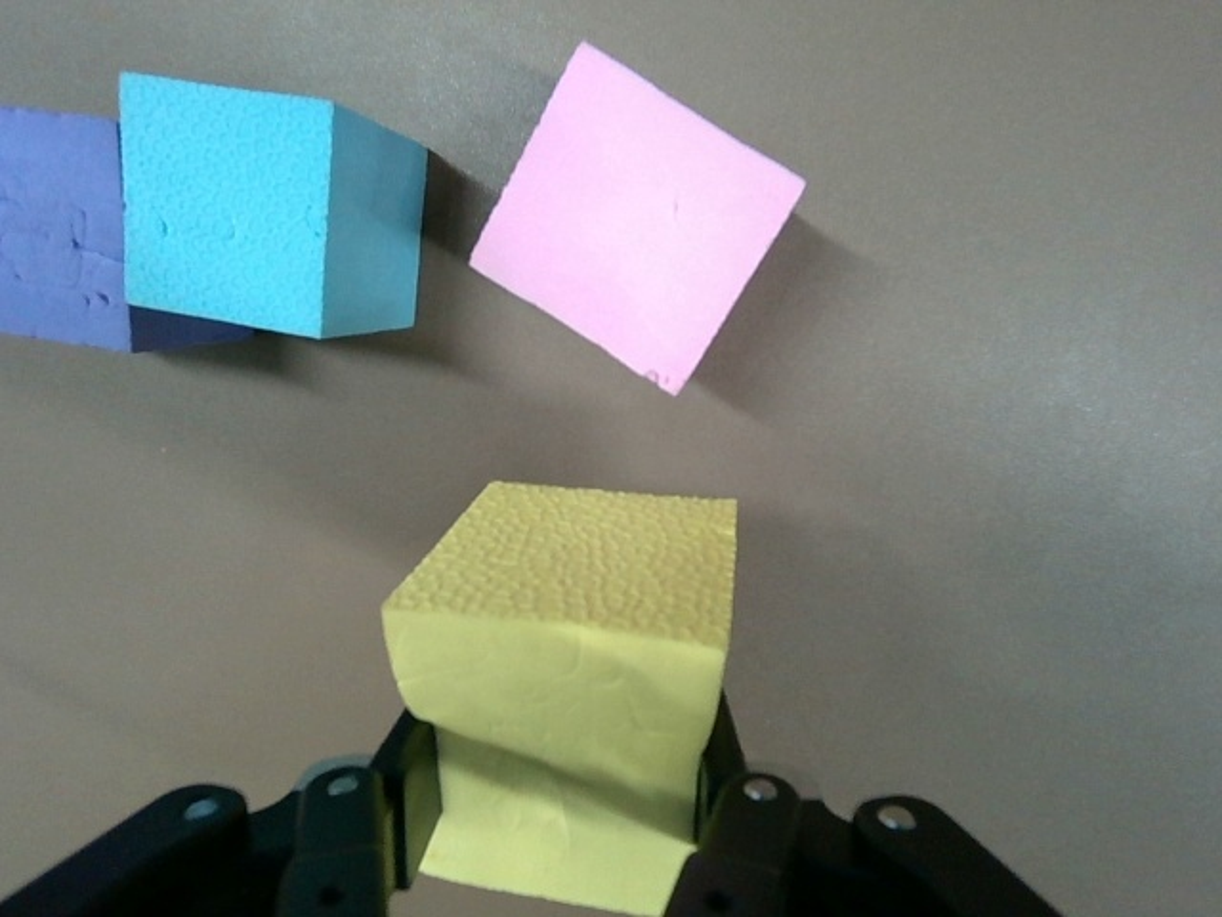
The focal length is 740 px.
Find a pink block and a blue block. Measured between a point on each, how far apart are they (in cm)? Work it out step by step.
Pink block: pixel (634, 220), depth ≈ 18.1 cm
Blue block: pixel (273, 205), depth ≈ 19.0 cm
Offset across the image ≈ 9.3 cm
Depth offset = 19.0 - 18.1 = 0.9 cm
Distance = √(offset across the image² + depth offset²) = √(9.3² + 0.9²) = 9.3 cm
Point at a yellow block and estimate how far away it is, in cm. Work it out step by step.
Pixel: (558, 635)
Edge pixels: (399, 686), (715, 709)
Size in pixels = √((715 - 399)² + (709 - 686)²) = 317 px
True size ≈ 5.6 cm
Depth = focal length × true size / size in pixels = 740 × 5.6 / 317 = 13.1 cm
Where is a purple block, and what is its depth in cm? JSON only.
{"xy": [62, 195], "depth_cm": 20.0}
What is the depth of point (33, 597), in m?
0.304
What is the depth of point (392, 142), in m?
0.216
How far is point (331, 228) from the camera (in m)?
0.192
